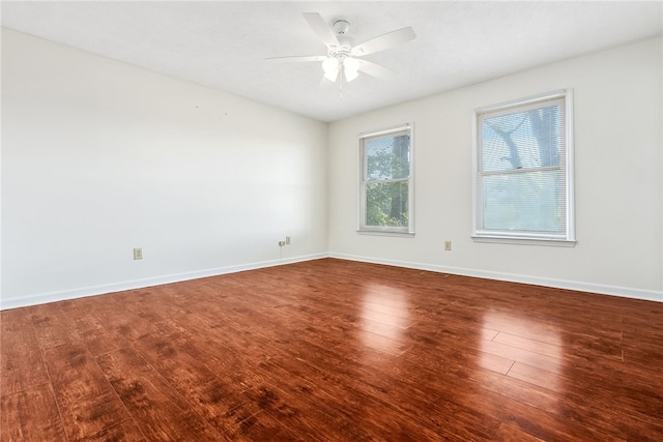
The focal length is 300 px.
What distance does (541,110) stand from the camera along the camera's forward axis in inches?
131

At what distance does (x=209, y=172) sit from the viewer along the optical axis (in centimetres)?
387

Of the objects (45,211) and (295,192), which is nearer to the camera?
(45,211)

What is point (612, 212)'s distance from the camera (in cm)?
291

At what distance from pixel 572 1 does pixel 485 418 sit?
2896 mm

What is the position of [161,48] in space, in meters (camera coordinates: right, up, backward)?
(-1.64, 1.66, -2.89)

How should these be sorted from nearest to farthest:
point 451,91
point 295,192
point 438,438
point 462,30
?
point 438,438
point 462,30
point 451,91
point 295,192

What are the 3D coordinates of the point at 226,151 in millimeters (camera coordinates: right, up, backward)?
(-1409, 930, -4027)

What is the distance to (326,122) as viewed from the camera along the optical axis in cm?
543

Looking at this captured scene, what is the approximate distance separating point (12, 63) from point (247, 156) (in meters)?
2.32

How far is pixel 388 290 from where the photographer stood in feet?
10.4

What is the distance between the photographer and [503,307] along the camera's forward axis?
258 cm

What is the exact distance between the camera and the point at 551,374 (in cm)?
152

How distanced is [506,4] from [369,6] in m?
1.04

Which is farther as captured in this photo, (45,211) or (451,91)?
(451,91)

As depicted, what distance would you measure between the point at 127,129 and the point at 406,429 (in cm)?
365

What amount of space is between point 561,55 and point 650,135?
110 centimetres

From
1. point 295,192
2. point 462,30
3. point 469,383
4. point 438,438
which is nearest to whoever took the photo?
point 438,438

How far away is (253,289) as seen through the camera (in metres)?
3.23

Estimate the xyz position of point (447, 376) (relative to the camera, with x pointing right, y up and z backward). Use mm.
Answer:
(576, -775, -1499)

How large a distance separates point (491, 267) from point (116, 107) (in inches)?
180

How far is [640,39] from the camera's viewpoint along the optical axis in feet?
9.05

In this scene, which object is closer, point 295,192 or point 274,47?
point 274,47
